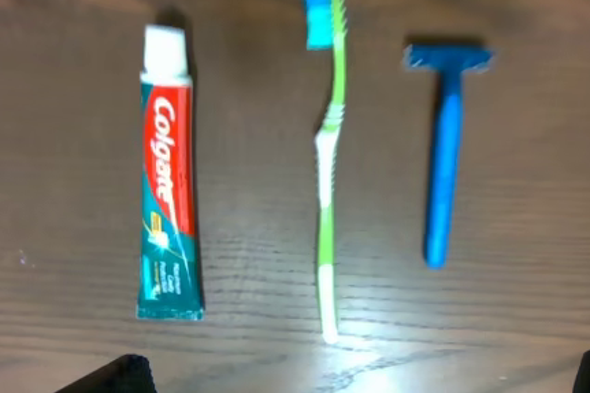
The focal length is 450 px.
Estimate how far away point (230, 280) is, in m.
0.24
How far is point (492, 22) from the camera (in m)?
0.22
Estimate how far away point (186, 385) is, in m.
0.26
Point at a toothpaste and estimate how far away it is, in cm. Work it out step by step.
Location: (169, 297)
Edge pixels: (170, 28), (170, 319)
Size in the image = 319 - 28 = 291 px
Actual size ≈ 14.4 cm
Depth = focal length × actual size / size in the image = 450 × 14.4 / 291 = 22.3 cm
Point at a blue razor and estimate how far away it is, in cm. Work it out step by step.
Location: (452, 59)
Edge pixels: (449, 45), (449, 234)
Size in the image = 234 - 45 = 189 px
Actual size ≈ 9.7 cm
Depth = focal length × actual size / size in the image = 450 × 9.7 / 189 = 23.1 cm
